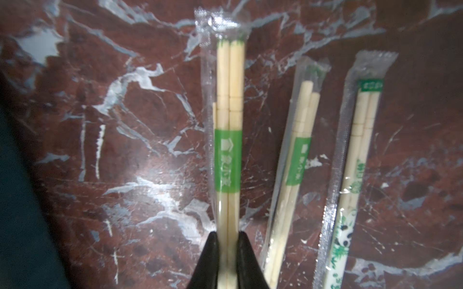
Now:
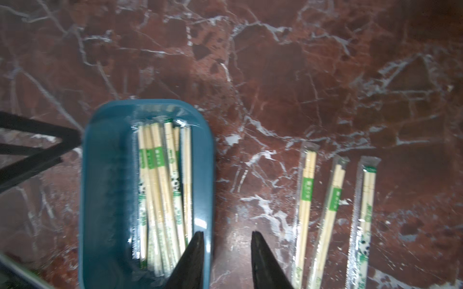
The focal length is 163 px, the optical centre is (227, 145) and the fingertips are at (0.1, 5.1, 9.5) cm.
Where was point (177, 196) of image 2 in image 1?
out of view
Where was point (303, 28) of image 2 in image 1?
out of view
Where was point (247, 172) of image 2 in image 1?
[106, 129]
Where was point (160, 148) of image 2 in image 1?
out of view
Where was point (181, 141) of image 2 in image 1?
out of view
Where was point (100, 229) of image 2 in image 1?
out of view
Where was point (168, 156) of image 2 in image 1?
out of view
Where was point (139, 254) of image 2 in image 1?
out of view
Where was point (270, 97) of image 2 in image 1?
out of view
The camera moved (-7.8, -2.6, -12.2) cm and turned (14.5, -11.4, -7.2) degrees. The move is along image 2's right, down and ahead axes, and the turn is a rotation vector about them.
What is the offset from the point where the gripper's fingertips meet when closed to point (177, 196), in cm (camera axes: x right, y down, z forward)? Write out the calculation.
Match in image 1: out of view, so can't triangulate
Depth ≈ 23.1 cm
Right of the camera ≈ -7.1 cm
Down from the camera ≈ 6.8 cm
Offset = (right, down, depth) - fingertips = (-7.1, 6.8, 23.1) - (0.1, 5.1, 9.5) = (-7.2, 1.7, 13.6) cm
Between the fingers? no
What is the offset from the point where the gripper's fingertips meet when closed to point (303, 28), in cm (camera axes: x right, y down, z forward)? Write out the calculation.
Match in image 1: out of view, so can't triangulate
Depth ≈ 21.4 cm
Right of the camera ≈ 10.1 cm
Down from the camera ≈ -14.4 cm
Offset = (right, down, depth) - fingertips = (10.1, -14.4, 21.4) - (0.1, 5.1, 9.5) = (10.0, -19.5, 11.9) cm
Between the fingers? no
